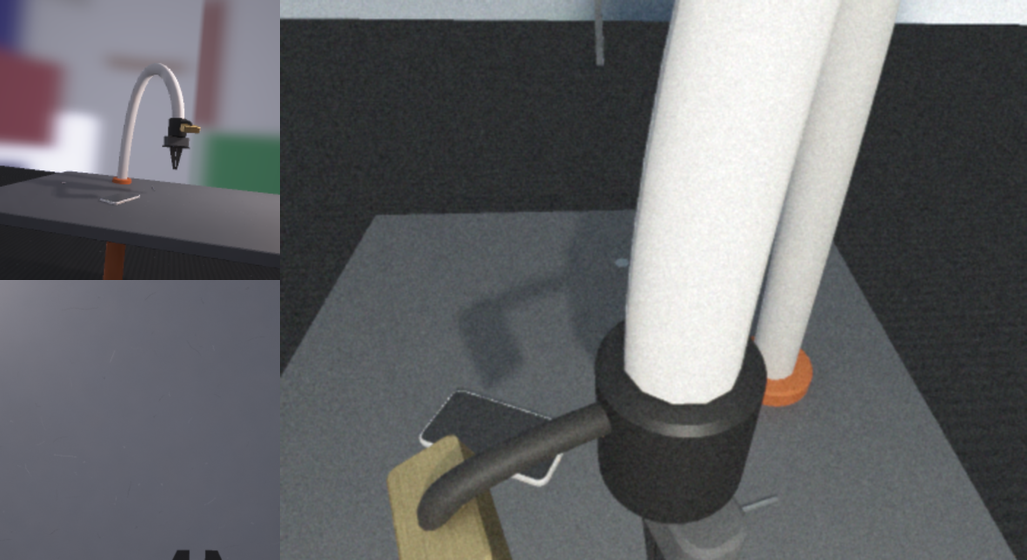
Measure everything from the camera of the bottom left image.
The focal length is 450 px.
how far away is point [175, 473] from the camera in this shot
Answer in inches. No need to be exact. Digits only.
10
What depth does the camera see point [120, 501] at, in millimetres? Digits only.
274
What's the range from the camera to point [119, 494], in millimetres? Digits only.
272
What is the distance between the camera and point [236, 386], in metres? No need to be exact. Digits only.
0.24
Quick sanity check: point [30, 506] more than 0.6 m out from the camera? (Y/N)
N.
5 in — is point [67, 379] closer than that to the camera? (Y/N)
N.
